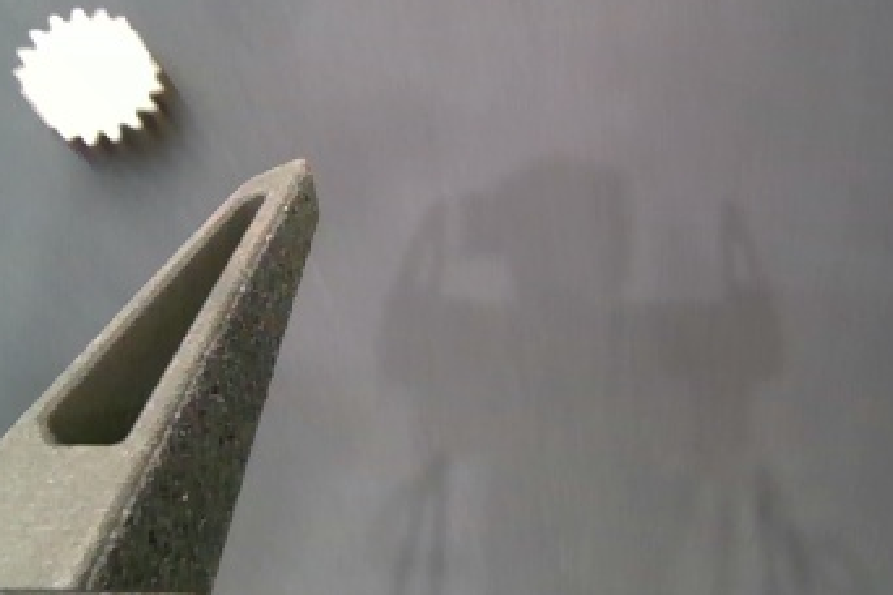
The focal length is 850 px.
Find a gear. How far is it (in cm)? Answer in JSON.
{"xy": [92, 84], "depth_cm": 29.2}
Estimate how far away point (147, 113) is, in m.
0.298
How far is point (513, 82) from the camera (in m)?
0.325
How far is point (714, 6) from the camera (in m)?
0.342
